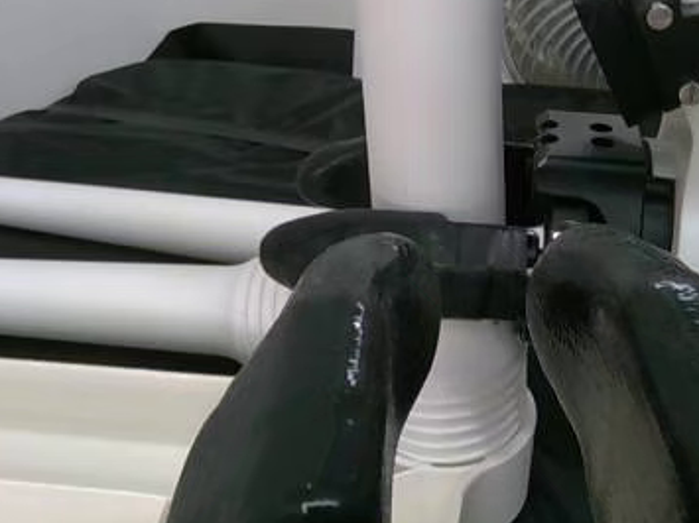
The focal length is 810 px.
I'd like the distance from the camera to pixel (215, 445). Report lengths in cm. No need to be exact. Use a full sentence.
The camera is separated from pixel (215, 445) by 7 cm.
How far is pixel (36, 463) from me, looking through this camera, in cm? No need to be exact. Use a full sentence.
Relative to the camera, pixel (36, 463) sits at a depth of 28 cm.
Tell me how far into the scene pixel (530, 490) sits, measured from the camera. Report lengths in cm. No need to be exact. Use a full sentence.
From where the picture was taken, pixel (530, 490) is about 28 cm away.
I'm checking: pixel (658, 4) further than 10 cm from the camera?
yes
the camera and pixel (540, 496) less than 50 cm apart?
yes
